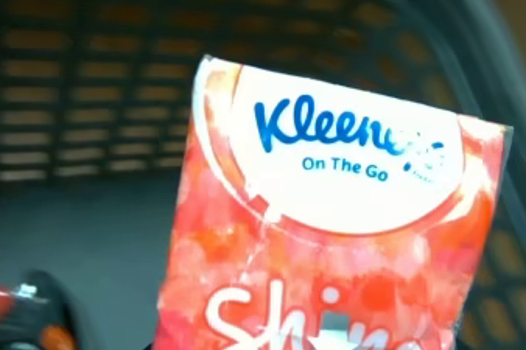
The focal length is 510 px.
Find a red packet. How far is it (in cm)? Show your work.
Location: (336, 195)
Opposite edges: (170, 259), (460, 308)
Size in pixels = sqrt((460 - 170)^2 + (308 - 259)^2) = 294 px
Actual size: about 4.5 cm
Distance from the camera = focal length * actual size / size in pixels = 510 * 4.5 / 294 = 7.8 cm
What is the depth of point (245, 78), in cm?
7.9
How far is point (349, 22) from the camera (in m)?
0.31
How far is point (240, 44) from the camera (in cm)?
30.3
